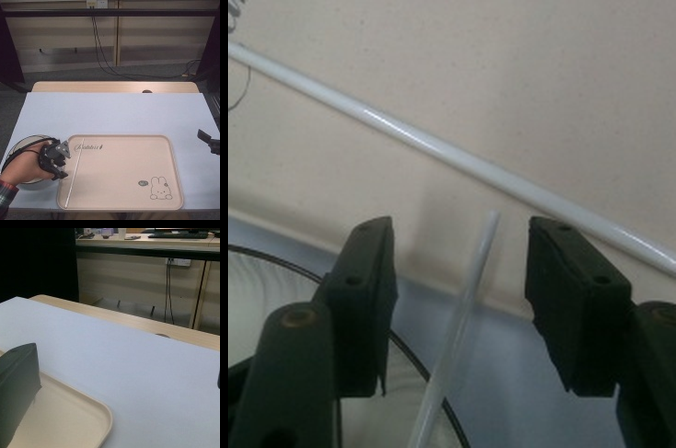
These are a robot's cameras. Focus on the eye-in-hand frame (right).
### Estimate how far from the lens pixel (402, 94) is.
Somewhere near 14.2 cm.

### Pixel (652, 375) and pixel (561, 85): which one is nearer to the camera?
Should be pixel (652, 375).

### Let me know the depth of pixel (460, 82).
It's about 14.3 cm away.

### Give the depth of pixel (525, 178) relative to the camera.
Pixel (525, 178) sits about 14.4 cm away.

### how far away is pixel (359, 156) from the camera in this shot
About 14.0 cm from the camera.

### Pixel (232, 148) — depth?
Roughly 13.8 cm from the viewpoint.

